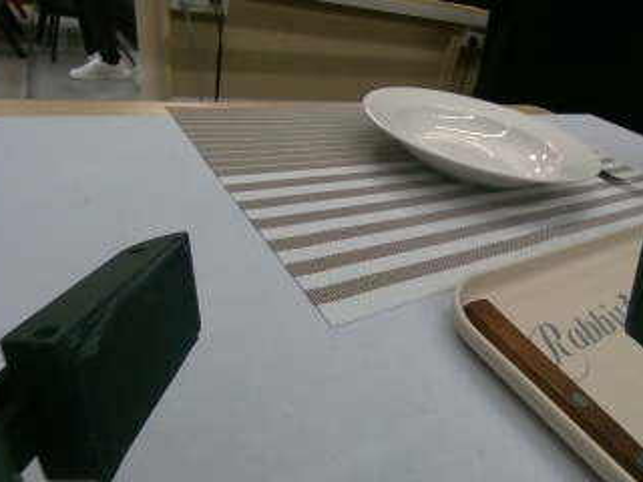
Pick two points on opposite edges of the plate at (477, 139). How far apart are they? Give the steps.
Physical size: about 19.1 cm
Opposite edges: (365, 110), (593, 175)
Apparent size = sqrt((593 - 365)^2 + (175 - 110)^2) = 237 px
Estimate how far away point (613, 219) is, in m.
0.36
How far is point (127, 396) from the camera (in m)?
0.07
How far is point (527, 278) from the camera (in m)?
0.25
